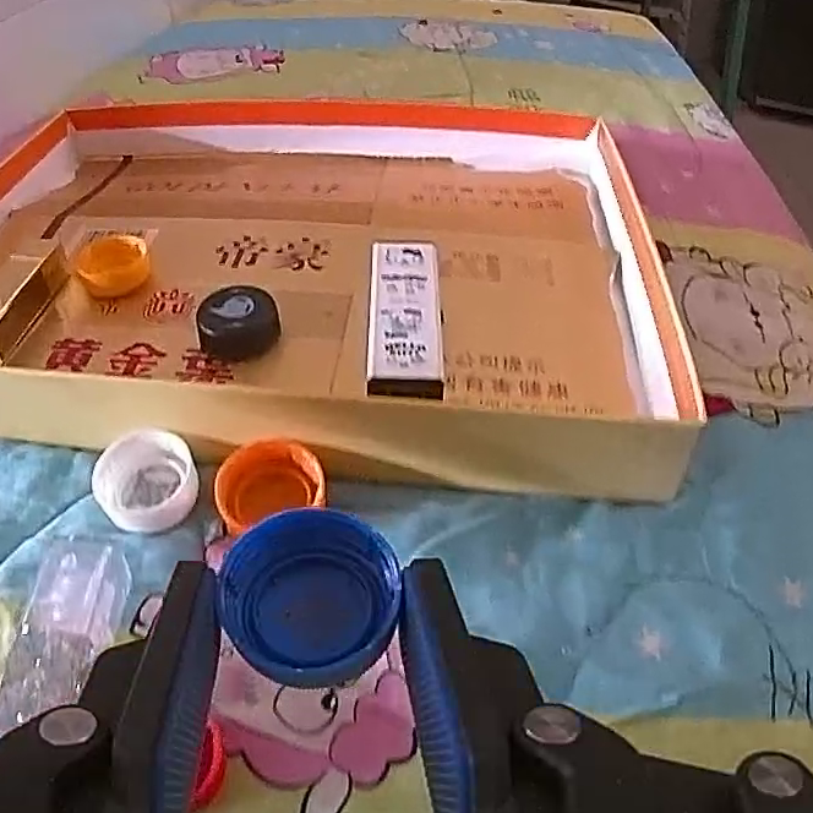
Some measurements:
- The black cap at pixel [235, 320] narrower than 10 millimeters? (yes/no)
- no
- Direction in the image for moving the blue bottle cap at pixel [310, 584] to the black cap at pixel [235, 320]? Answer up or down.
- up
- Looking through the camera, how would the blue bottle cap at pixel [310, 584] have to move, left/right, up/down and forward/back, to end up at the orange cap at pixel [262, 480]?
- 14 millimeters left, 6 millimeters up, 96 millimeters forward
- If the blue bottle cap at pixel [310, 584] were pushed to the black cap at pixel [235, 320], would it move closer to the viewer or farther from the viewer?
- farther
